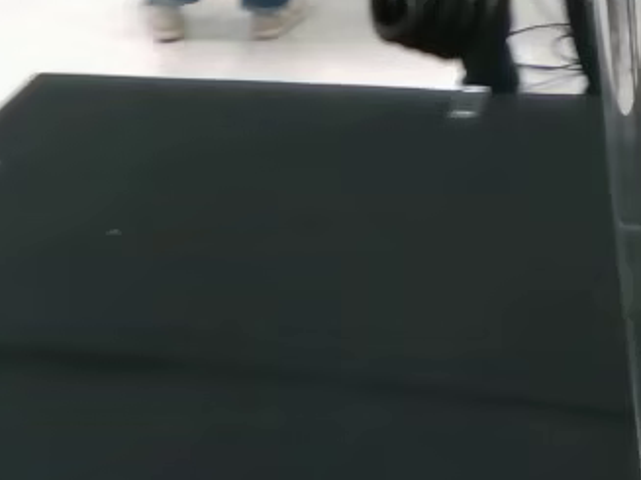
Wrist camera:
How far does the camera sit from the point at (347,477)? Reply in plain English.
Along the camera's viewing axis, the point at (347,477) is 54.6 centimeters out.
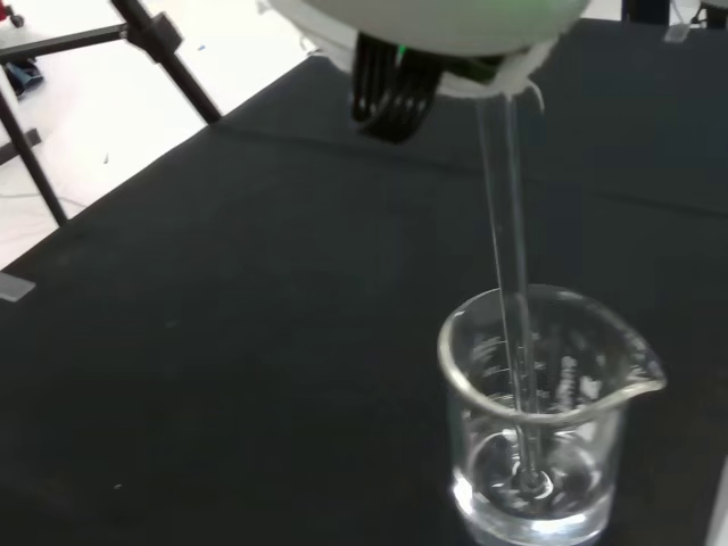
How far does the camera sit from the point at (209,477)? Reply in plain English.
Along the camera's viewing axis, the point at (209,477) is 33.5 centimeters out.
